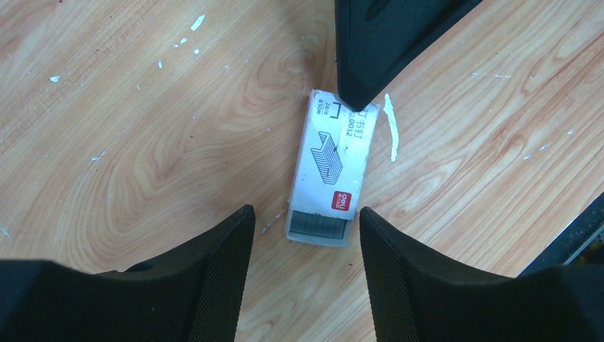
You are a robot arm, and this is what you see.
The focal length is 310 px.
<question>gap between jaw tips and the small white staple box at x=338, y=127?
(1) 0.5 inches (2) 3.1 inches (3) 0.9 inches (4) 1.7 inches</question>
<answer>4</answer>
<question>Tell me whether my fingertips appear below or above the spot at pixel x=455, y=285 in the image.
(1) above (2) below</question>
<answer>1</answer>
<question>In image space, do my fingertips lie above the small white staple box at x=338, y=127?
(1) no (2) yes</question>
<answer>1</answer>
